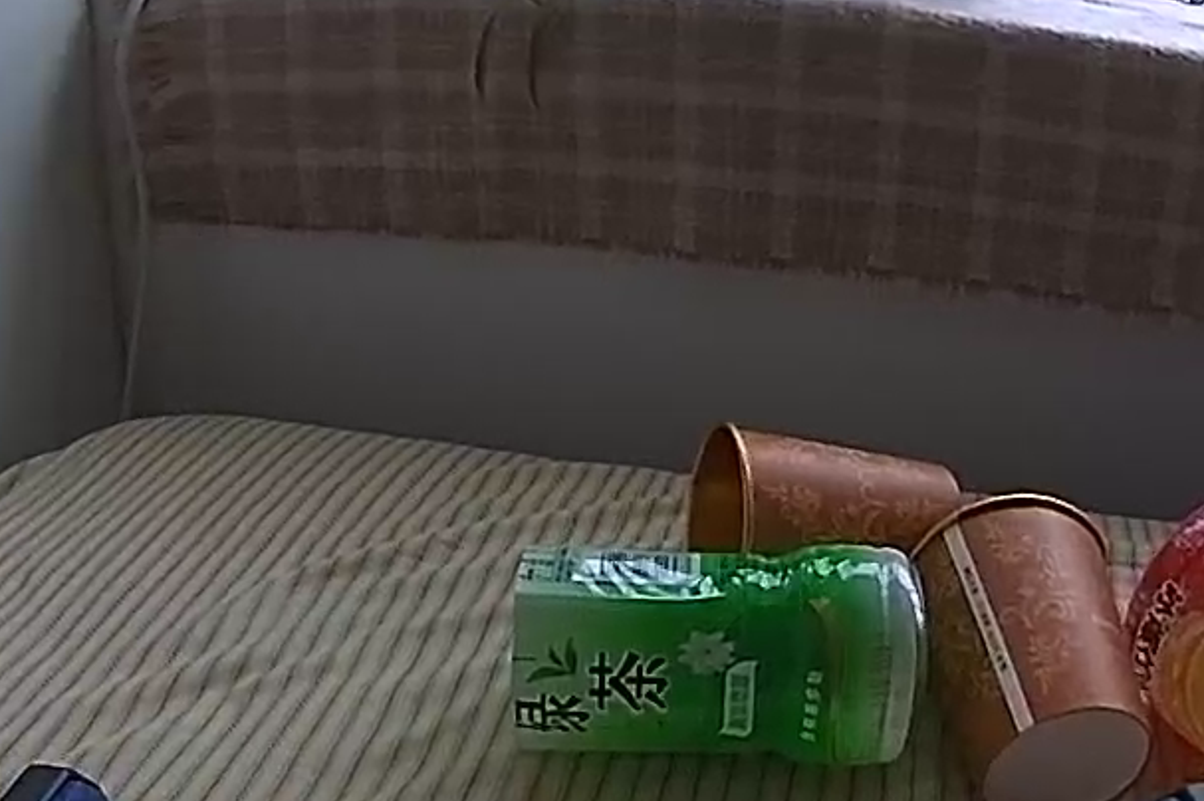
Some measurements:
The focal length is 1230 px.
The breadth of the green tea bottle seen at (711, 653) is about 5.8 cm.
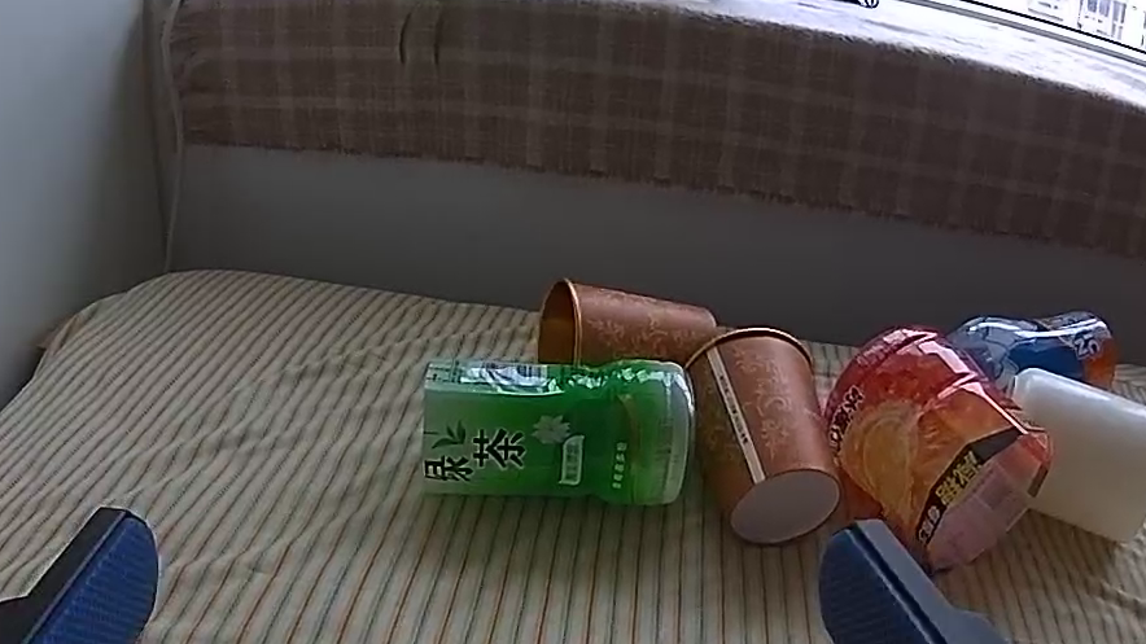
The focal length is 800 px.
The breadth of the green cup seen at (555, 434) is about 5.8 cm.
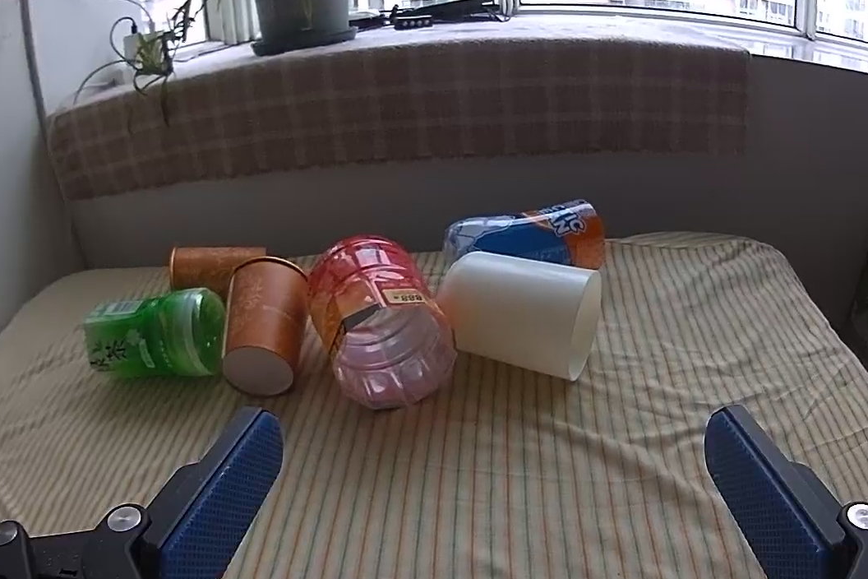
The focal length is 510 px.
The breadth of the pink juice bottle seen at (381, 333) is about 7.3 cm.
